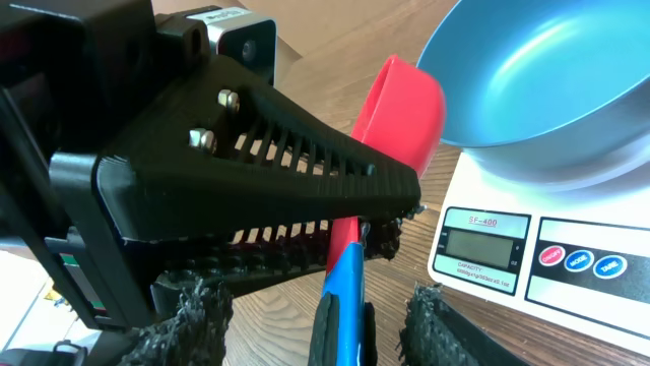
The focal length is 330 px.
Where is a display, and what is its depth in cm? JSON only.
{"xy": [483, 248], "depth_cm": 24.1}
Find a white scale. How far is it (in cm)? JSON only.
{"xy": [542, 249], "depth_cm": 21.0}
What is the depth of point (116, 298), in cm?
9.0
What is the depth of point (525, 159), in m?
0.184
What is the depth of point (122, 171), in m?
0.064
